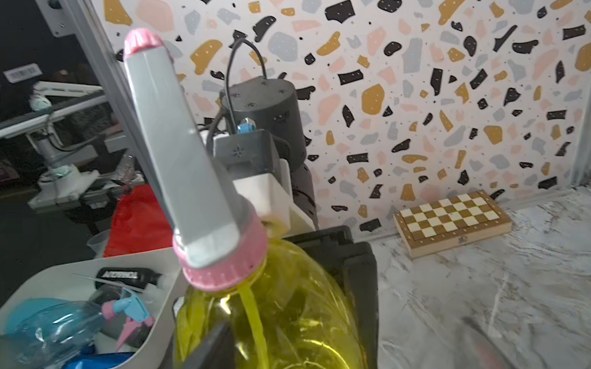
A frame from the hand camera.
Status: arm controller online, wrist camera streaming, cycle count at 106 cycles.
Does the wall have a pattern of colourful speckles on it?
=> Yes, the wall is covered in multicoloured, irregular speckles.
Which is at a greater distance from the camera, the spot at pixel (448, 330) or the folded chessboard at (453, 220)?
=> It's the folded chessboard at (453, 220).
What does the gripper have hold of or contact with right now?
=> A yellow spray bottle
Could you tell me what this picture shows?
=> A yellow bottle with a grey and pink top is close to the camera, with a chessboard on a marble-look surface, a container of bottles and a speckled terrazzo-style wall behind.
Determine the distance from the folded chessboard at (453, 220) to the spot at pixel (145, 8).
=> About 742 millimeters.
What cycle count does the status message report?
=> 106 cycles
